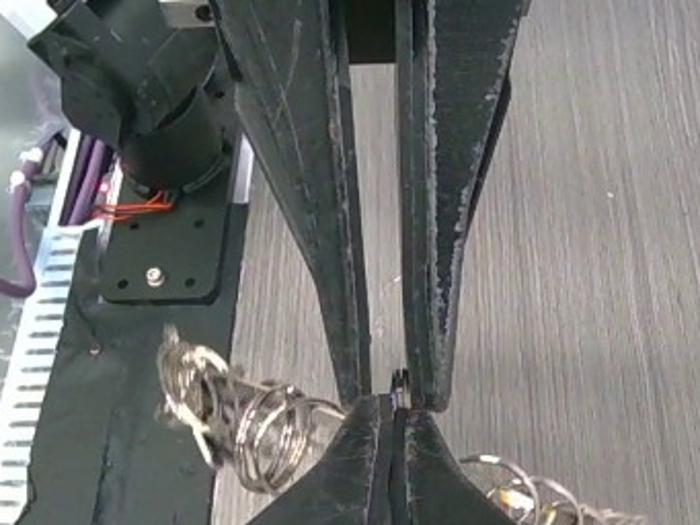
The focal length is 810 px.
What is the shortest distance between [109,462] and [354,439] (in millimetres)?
338

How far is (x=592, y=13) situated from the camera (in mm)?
538

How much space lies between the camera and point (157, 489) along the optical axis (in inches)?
16.21

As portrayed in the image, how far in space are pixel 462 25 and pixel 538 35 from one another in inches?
17.37

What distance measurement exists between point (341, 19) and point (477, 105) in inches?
0.96

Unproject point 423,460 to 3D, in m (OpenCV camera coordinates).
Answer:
(0.010, 0.027, 0.108)

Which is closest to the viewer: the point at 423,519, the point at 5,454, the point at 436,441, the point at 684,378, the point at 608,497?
the point at 423,519

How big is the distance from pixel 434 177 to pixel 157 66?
0.990 ft

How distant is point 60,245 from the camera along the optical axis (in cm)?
50.3

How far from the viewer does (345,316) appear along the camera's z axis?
140 mm

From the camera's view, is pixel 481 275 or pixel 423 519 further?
pixel 481 275

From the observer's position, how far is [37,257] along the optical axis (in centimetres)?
50.2

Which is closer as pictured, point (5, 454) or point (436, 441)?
point (436, 441)

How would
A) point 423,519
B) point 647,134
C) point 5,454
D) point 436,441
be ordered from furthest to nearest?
point 647,134 → point 5,454 → point 436,441 → point 423,519

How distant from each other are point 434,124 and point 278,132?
2.5 centimetres

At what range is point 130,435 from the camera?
1.407ft

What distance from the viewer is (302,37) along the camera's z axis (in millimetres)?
123

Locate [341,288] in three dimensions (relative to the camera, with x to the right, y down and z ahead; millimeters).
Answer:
(-1, 5, 138)

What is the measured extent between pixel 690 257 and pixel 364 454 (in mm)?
375

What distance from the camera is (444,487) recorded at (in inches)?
3.82

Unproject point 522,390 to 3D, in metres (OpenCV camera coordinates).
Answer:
(0.090, 0.067, 0.410)

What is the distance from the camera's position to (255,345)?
44.7cm

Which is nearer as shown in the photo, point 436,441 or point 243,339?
point 436,441
